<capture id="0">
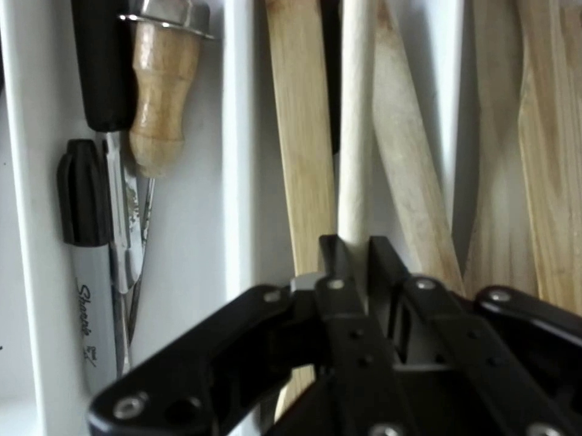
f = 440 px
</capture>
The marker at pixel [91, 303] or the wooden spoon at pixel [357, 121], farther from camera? marker
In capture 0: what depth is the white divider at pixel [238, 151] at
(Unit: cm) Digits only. 19.3
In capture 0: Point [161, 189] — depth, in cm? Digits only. 22.8
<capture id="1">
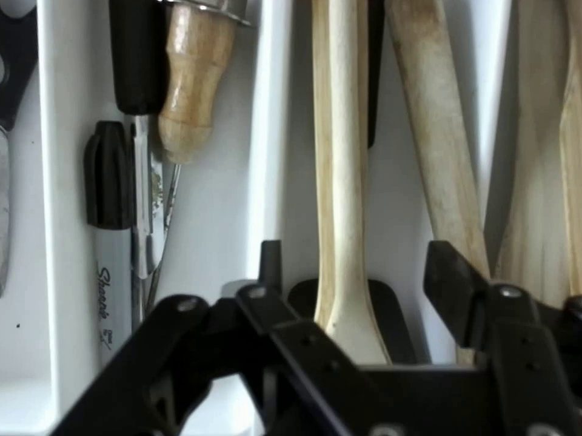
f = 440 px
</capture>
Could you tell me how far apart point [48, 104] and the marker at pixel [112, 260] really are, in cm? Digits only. 7.8
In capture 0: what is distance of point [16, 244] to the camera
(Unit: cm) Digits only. 23.0
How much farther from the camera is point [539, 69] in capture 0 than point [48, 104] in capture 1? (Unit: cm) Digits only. 3.3
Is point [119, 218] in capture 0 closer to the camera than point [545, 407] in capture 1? Nope
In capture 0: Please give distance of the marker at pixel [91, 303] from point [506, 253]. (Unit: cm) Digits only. 20.7
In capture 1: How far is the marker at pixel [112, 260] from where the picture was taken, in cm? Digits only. 21.7
